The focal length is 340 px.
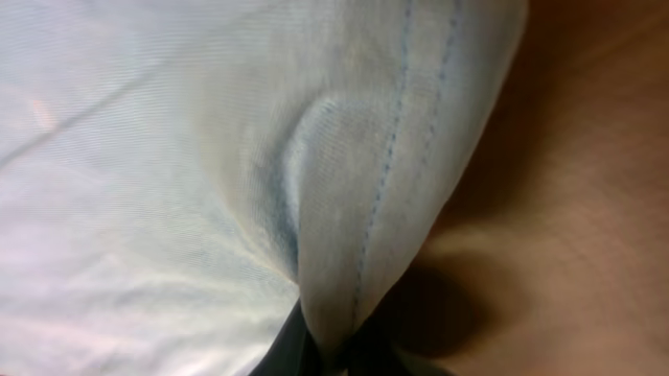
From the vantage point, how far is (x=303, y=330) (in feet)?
0.225

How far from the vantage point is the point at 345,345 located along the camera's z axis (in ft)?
0.215

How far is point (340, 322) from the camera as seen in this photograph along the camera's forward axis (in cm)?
7.4

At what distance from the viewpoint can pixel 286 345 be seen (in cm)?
6.3

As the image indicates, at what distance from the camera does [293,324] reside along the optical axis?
0.235 ft
